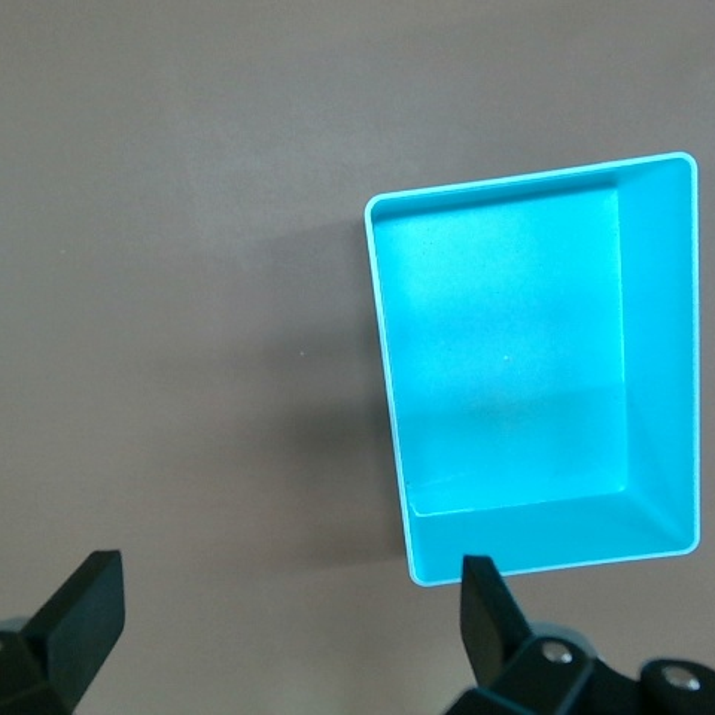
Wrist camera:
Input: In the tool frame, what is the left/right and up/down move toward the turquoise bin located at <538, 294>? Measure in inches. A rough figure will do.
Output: 8 in to the right / 3 in up
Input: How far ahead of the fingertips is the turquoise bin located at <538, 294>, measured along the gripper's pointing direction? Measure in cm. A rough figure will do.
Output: 37 cm
